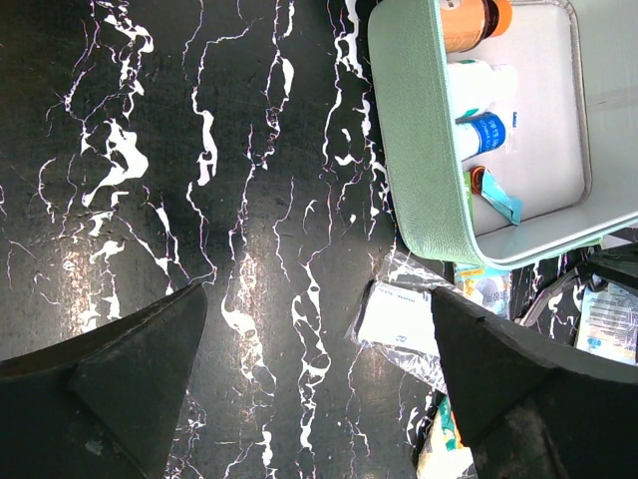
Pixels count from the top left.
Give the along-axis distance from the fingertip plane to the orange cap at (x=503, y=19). 261 mm
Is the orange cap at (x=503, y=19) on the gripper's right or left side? Right
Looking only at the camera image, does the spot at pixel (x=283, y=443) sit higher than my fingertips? No
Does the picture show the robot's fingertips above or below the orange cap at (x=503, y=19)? Below
